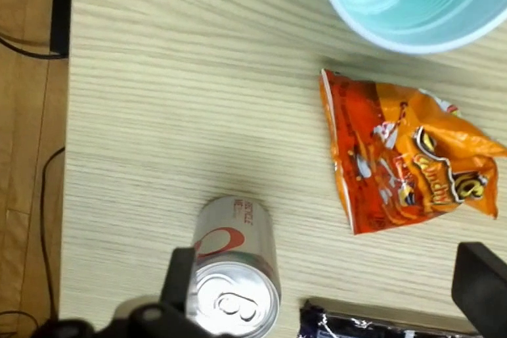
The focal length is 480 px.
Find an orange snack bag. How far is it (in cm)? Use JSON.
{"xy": [413, 154], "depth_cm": 27.2}
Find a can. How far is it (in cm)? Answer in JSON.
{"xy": [235, 296], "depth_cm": 25.7}
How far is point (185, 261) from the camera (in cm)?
14.4
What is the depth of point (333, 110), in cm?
30.3
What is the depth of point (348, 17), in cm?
19.2
